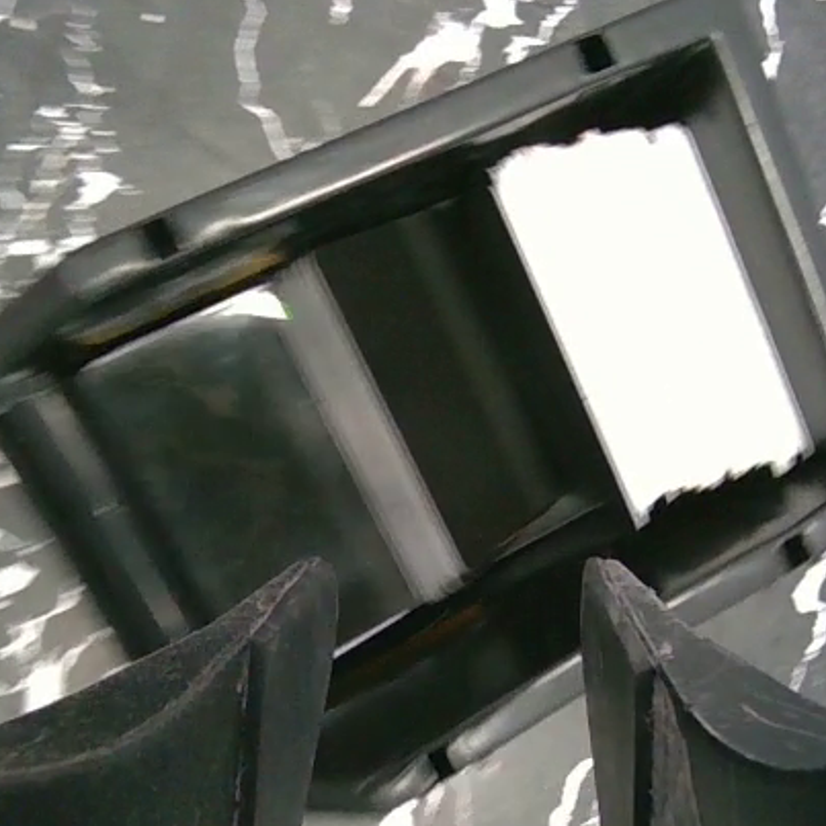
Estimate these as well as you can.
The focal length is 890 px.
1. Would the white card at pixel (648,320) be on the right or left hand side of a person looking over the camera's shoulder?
right
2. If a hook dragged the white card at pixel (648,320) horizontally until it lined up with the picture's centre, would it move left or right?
left
